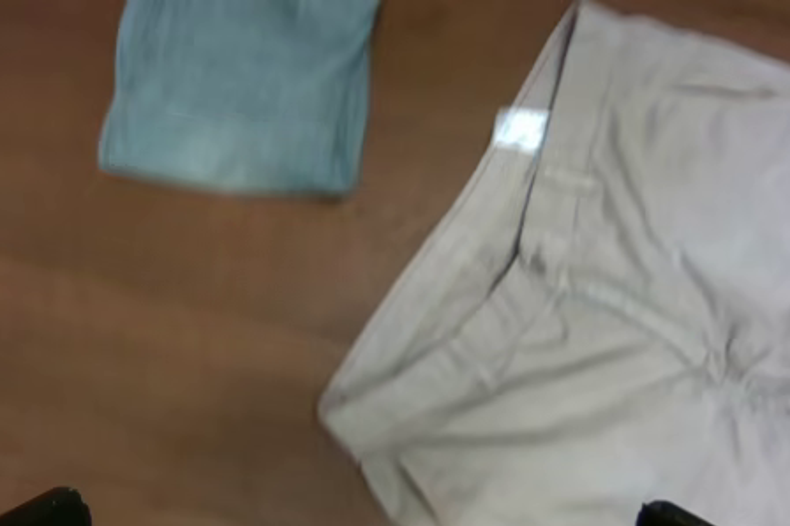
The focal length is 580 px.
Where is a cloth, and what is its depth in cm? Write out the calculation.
Position in the image: (235, 117)
Endpoints: (115, 97), (367, 97)
Apparent size = 367 - 115 = 252 px
Actual size ≈ 21.7 cm
Distance from the camera = focal length * actual size / apparent size = 580 * 21.7 / 252 = 49.9 cm
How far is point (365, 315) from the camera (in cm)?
48.1
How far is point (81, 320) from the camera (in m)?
0.492
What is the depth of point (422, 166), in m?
0.498
